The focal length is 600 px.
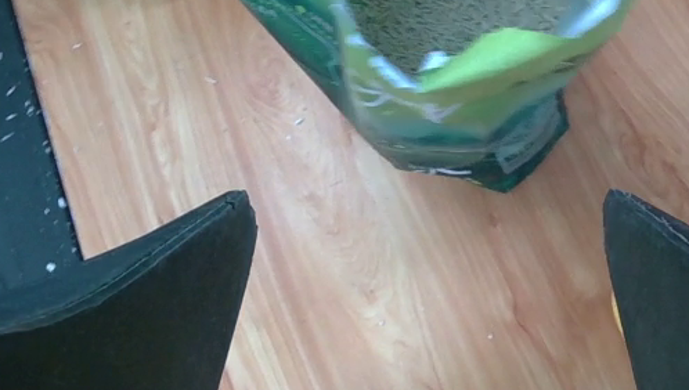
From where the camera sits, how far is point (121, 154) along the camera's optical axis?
44.4 cm

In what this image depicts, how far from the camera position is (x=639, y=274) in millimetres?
118

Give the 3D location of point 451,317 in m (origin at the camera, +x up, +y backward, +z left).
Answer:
(-0.075, -0.366, -0.067)

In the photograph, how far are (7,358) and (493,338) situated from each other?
319 mm

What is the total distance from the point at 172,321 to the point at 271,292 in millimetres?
289

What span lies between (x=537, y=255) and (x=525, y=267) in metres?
0.011

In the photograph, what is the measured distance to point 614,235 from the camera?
0.133m

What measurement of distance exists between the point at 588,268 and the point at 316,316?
0.564 feet

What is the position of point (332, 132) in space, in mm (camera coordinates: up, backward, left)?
(43, -405, 7)

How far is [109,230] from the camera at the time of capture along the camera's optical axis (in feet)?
1.430

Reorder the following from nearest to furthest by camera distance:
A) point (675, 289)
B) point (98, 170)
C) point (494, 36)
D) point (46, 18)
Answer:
1. point (675, 289)
2. point (494, 36)
3. point (98, 170)
4. point (46, 18)

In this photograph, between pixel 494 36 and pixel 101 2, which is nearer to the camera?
pixel 494 36

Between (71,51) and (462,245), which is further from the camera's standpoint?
(71,51)

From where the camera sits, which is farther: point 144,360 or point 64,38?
point 64,38

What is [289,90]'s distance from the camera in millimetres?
418

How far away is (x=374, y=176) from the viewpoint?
0.393 m

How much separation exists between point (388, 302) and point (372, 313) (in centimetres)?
1.2

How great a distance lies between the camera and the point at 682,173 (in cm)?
34.1

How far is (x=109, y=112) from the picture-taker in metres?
0.452

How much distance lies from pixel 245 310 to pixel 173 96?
0.530ft

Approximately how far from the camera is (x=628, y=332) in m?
0.127

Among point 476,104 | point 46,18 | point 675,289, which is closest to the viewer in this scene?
point 675,289

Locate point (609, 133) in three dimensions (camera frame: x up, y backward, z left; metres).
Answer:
(0.039, -0.357, -0.168)
